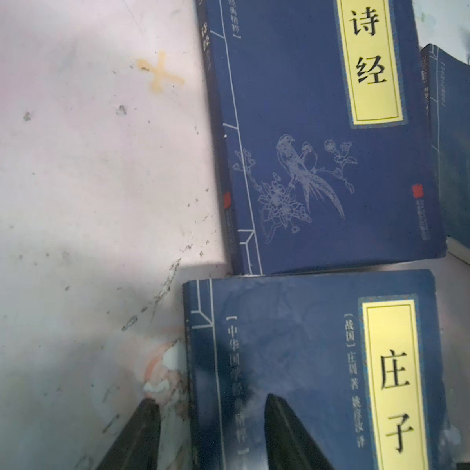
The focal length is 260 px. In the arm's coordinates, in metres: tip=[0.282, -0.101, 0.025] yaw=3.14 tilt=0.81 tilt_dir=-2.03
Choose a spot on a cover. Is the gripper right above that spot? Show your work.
Cover: at (328, 187)
Spot straight below the gripper: (211, 400)
Error right in the image ≈ 0.068 m
Error up in the image ≈ 0.091 m
Image right, in the arm's axes = (cos(yaw), sin(yaw)) = (cos(3.14), sin(3.14)) = (-1.000, 0.002)
Image up, in the arm's axes = (-sin(yaw), cos(yaw)) = (-0.002, -1.000)
Move = error right * image right + error up * image up = 0.068 * (-1.000, 0.002) + 0.091 * (-0.002, -1.000) = (-0.068, -0.091) m
Target = tip + move = (0.282, -0.101) + (-0.068, -0.091) = (0.214, -0.192) m
Length of the move = sqrt((-0.068)^2 + (-0.091)^2) = 0.114 m
Lined up (within 0.02 m)? 0.114 >= 0.02, so no
